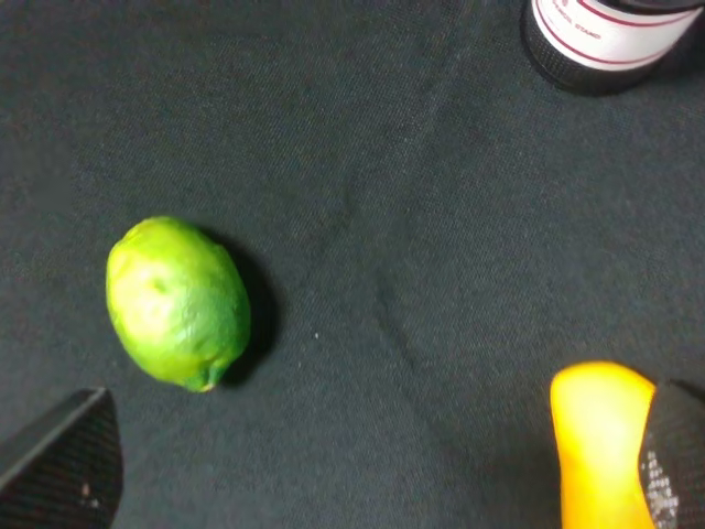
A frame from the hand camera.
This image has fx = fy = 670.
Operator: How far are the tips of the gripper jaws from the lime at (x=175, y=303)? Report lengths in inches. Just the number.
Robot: 7.6
